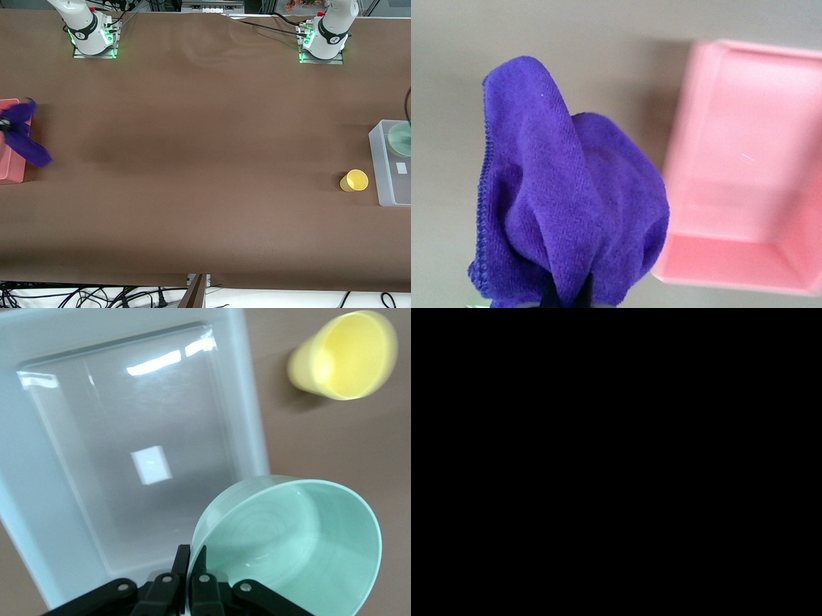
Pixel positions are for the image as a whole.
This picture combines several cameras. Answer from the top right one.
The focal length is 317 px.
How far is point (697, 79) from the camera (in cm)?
37.2
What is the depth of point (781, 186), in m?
0.48
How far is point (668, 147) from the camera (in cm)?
45.8
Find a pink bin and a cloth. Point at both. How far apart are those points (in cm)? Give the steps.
Pink bin: at (755, 183), depth: about 48.3 cm
Cloth: at (568, 215), depth: about 12.8 cm
Gap across the image: about 25.9 cm
Depth gap = 48.3 - 12.8 = 35.5 cm
Straight-line distance = sqrt(gap across the image^2 + depth gap^2) = sqrt(25.9^2 + 35.5^2) = 43.9 cm
